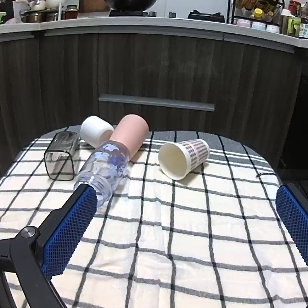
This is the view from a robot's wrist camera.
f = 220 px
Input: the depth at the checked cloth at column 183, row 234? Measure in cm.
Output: About 28.3 cm from the camera.
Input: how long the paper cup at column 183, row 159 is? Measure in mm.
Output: It comes to about 101 mm.
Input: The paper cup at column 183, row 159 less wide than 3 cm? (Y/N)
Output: N
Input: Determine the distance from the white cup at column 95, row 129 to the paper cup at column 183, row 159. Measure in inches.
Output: ~8.2 in
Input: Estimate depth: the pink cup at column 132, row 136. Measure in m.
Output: Its depth is about 0.438 m.
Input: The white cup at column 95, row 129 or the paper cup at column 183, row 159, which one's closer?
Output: It's the paper cup.
